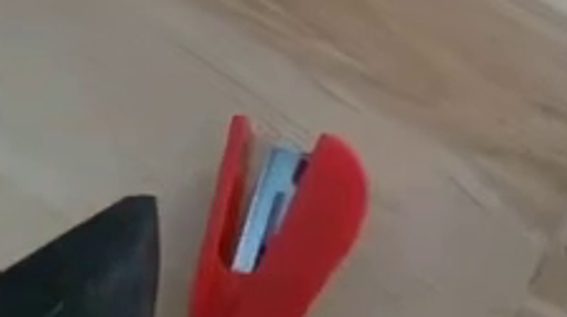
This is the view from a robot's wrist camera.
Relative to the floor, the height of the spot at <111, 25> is 0 centimetres.
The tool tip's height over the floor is 3 centimetres.
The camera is 14 centimetres above the floor.
